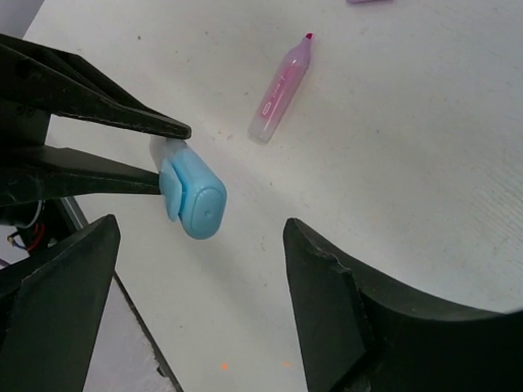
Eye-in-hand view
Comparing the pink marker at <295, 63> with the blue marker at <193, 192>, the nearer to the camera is the blue marker.
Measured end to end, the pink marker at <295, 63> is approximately 4.2 inches.
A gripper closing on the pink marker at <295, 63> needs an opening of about 0.9 inches.
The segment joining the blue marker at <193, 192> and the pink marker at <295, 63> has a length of 9.9 inches.
